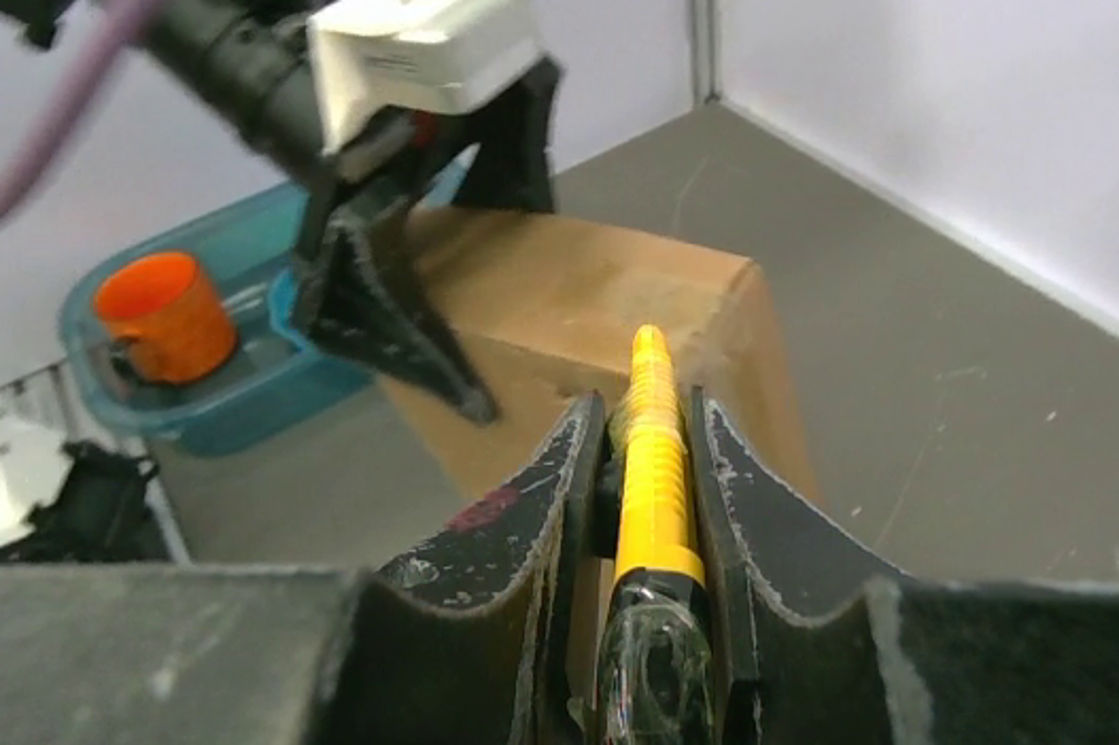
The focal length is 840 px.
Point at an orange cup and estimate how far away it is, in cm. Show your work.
Position in the image: (158, 317)
Endpoints: (132, 263), (206, 377)
Apparent size = √((206 − 132)² + (377 − 263)²) = 136 px
Actual size ≈ 11.7 cm
Distance = focal length × actual size ÷ apparent size = 840 × 11.7 ÷ 136 = 72.3 cm
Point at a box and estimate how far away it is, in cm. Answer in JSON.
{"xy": [608, 327], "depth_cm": 28.3}
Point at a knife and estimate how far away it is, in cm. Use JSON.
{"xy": [650, 465], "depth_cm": 11.2}
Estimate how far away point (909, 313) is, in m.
0.76
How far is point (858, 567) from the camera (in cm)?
8.6
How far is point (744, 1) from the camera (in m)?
0.96
